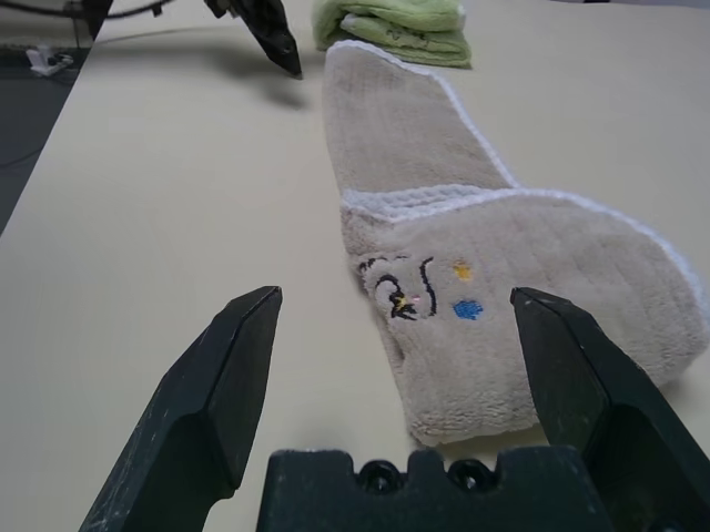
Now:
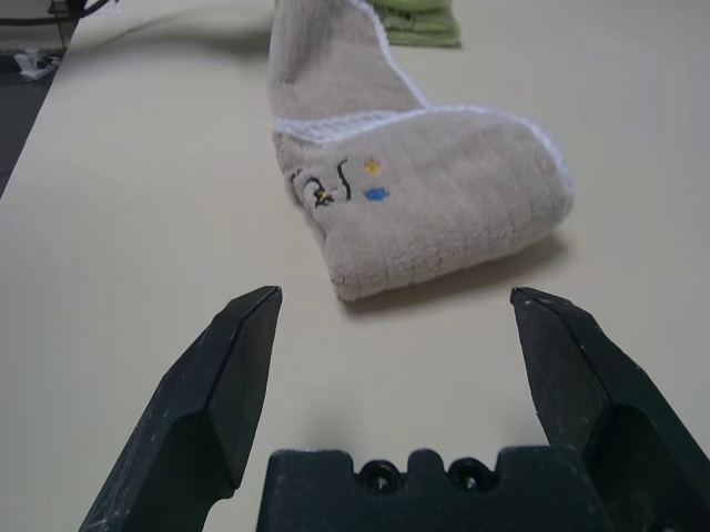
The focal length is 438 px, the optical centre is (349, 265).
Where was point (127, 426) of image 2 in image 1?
hidden
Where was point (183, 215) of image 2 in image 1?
[209, 211]
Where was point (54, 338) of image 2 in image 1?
[89, 318]
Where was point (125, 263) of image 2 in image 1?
[155, 252]
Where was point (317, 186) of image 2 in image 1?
moved
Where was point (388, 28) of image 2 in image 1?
[404, 47]
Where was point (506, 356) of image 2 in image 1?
hidden
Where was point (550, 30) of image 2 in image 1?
[556, 57]
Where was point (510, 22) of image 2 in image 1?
[518, 47]
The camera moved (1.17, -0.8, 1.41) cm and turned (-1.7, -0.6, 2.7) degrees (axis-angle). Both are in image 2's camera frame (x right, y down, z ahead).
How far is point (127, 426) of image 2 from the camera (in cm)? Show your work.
Same point in image 1: hidden, so can't triangulate
Depth ≈ 16.6 cm
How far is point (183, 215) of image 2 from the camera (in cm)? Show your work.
Same point in image 1: (209, 211)
Lens distortion: small
Without the rotation = (209, 211) rotated by (1.7, 0.6, -2.7) degrees = (211, 205)
Disparity in x = 211 − 183 = 28 px
Pixels from centre = 211 − 349 = -138 px
Depth = (focal length × move right − pixels from centre × move ahead) ÷ disparity = (438 × 1.17 − (-138) × 1.41) ÷ 28 = (512.46 − (-194.58)) ÷ 28 = 707.04 ÷ 28 = 25.3 cm
